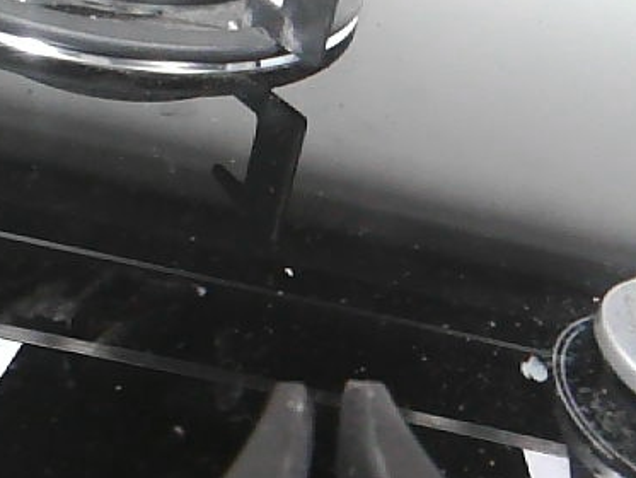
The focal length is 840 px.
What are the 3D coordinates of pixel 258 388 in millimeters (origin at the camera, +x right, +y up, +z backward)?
(-12, -29, -166)

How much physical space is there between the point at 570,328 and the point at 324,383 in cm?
6.6

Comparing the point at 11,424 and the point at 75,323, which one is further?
the point at 75,323

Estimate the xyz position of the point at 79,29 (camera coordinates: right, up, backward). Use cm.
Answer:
(-7.0, 6.1, -24.5)

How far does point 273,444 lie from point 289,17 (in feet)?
0.620

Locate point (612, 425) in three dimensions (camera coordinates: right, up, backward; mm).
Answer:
(62, -39, -178)

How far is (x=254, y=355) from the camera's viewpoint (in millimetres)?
173

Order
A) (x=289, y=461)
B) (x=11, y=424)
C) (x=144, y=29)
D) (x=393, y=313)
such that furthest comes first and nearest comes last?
(x=144, y=29) → (x=393, y=313) → (x=11, y=424) → (x=289, y=461)

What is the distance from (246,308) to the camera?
0.602 ft

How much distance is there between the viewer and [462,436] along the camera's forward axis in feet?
0.548

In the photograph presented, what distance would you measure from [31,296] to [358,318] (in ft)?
0.227

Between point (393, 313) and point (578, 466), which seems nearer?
point (578, 466)

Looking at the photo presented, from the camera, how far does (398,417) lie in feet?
0.320

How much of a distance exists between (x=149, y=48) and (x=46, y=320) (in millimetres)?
108

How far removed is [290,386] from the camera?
0.107m

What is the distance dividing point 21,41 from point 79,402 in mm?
133

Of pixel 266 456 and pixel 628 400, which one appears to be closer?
pixel 266 456

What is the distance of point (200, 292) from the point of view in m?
0.184

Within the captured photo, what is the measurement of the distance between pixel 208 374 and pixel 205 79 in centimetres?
12.0

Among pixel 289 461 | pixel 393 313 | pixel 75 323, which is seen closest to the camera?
pixel 289 461

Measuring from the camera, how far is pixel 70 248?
18.7 cm

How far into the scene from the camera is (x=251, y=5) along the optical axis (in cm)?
27.1

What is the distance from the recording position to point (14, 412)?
0.150 metres
